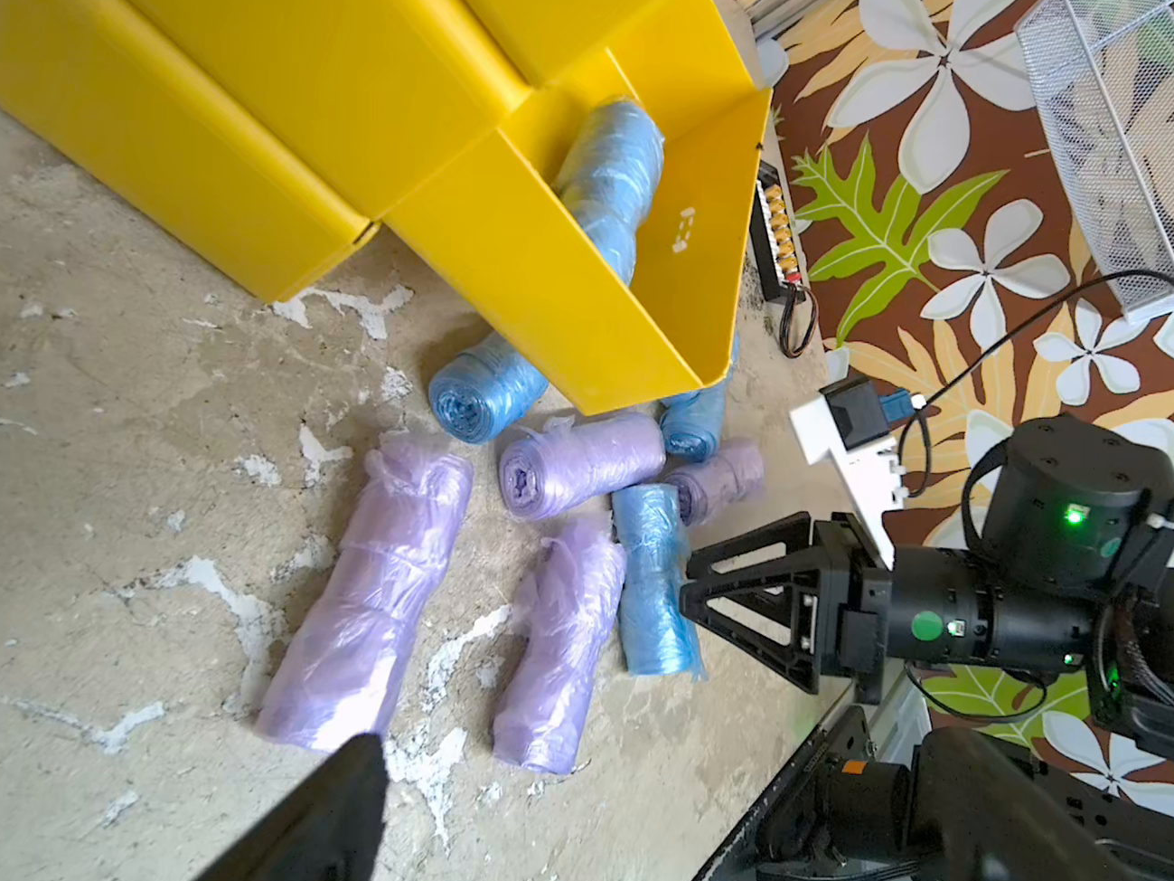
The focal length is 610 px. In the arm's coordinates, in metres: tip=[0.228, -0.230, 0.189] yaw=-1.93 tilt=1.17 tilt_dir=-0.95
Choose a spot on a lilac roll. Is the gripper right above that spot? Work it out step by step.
Lilac roll: pixel (334, 689)
Where the gripper would land: (225, 734)
Error right in the image ~ 0.016 m
Error up in the image ~ 0.011 m
Image right, in the arm's axes = (cos(yaw), sin(yaw)) = (cos(-1.93), sin(-1.93)) = (-0.352, -0.936)
Image up, in the arm's axes = (-sin(yaw), cos(yaw)) = (0.936, -0.352)
Move = error right * image right + error up * image up = 0.016 * (-0.352, -0.936) + 0.011 * (0.936, -0.352) = (0.005, -0.019) m
Goal = tip + move = (0.228, -0.230) + (0.005, -0.019) = (0.233, -0.249) m
Length of the move = sqrt(0.005**2 + (-0.019)**2) = 0.01965 m
Lined up (within 0.02 m)? 0.01965 < 0.02, so yes
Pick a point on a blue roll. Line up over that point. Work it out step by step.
Blue roll: pixel (660, 640)
Where the gripper would land: (225, 734)
Error right in the image ~ 0.188 m
Error up in the image ~ 0.036 m
Image right, in the arm's axes = (cos(yaw), sin(yaw)) = (cos(-1.93), sin(-1.93)) = (-0.352, -0.936)
Image up, in the arm's axes = (-sin(yaw), cos(yaw)) = (0.936, -0.352)
Move = error right * image right + error up * image up = 0.188 * (-0.352, -0.936) + 0.036 * (0.936, -0.352) = (-0.032, -0.189) m
Goal = tip + move = (0.228, -0.230) + (-0.032, -0.189) = (0.196, -0.419) m
Length of the move = sqrt((-0.032)**2 + (-0.189)**2) = 0.192 m
Lined up before moving (within 0.02 m)? 0.192 >= 0.02, so no
